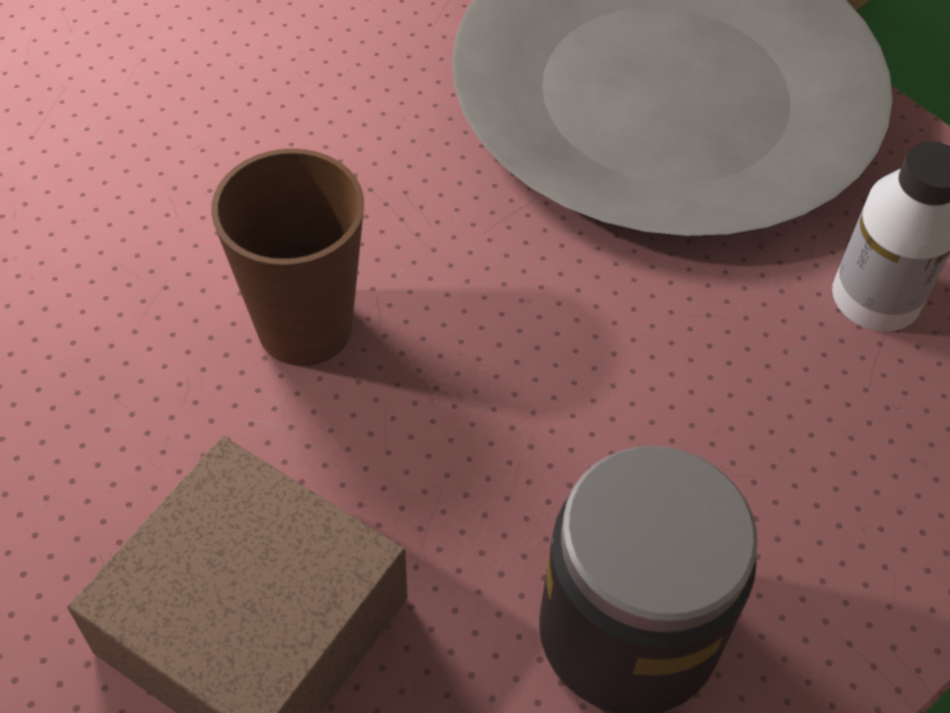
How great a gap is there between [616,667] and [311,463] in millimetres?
194

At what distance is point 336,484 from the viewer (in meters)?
0.64

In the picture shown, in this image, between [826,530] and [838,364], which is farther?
[838,364]

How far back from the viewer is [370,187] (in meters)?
0.75

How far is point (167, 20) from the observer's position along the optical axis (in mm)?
826

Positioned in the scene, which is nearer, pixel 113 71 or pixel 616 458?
pixel 616 458

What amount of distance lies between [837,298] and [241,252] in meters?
0.32

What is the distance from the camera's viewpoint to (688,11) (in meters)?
0.84

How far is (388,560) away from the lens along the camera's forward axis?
561mm

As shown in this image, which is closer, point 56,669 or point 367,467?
point 56,669

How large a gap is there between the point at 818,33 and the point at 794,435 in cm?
28.8

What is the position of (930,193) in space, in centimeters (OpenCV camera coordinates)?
(21.8, -7.8, 62.6)

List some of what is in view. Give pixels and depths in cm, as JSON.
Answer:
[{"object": "bottle", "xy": [899, 243], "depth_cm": 64.7}, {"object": "cup", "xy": [293, 224], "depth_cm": 66.7}]

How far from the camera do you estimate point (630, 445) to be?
65.9cm

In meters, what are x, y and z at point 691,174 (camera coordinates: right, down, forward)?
(0.125, -0.105, 0.758)

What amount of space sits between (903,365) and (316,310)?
0.31 metres

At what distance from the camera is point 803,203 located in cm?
72.3

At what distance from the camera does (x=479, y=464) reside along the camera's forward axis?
650 mm
